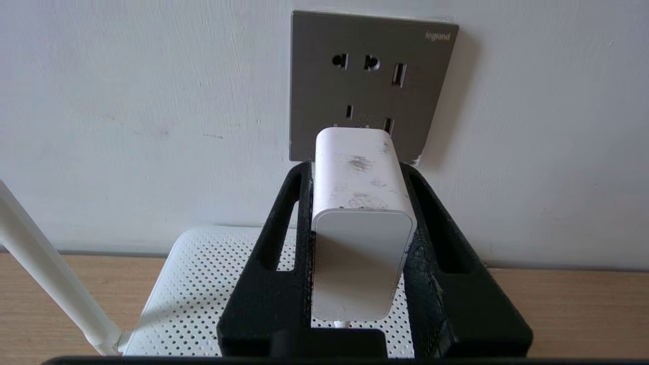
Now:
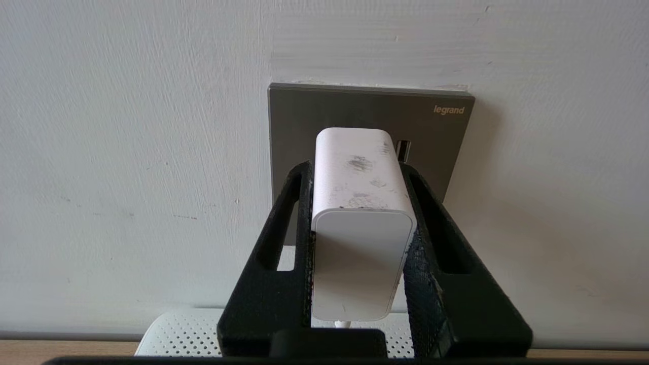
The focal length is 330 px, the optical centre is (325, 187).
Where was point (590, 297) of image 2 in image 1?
[553, 220]
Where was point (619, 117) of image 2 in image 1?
[576, 49]
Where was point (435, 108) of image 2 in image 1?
[426, 34]
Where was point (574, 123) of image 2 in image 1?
[540, 53]
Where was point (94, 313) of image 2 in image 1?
[127, 230]
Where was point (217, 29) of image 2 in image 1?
out of view
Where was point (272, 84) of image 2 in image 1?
[294, 11]
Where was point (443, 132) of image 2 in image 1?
[433, 56]
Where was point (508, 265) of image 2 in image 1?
[485, 186]
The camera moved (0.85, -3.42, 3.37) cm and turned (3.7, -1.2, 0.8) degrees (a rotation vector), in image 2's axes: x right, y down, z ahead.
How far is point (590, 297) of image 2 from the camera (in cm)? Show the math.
In image 1: (553, 220)
Lens distortion: small
Without the rotation = (553, 220) rotated by (-3.7, 1.2, -0.8) degrees = (566, 239)
Disparity in y = 239 - 297 = -58 px
Pixels from centre = 239 - 187 = 52 px
Depth = (focal length * move down - pixels from centre * move ahead) / disparity = (330 * (-3.42) - 52 * 3.37) / (-58) = (-1128.6 - 175.24) / (-58) = -1303.84 / (-58) = 22.5 cm
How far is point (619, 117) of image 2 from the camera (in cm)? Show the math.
In image 1: (576, 49)
Lens distortion: small
Without the rotation = (576, 49) rotated by (-3.7, 1.2, -0.8) degrees = (579, 68)
Disparity in y = 68 - 117 = -49 px
Pixels from centre = 68 - 187 = -119 px
Depth = (focal length * move down - pixels from centre * move ahead) / disparity = (330 * (-3.42) - (-119) * 3.37) / (-49) = (-1128.6 - (-401.03)) / (-49) = -727.57 / (-49) = 14.8 cm
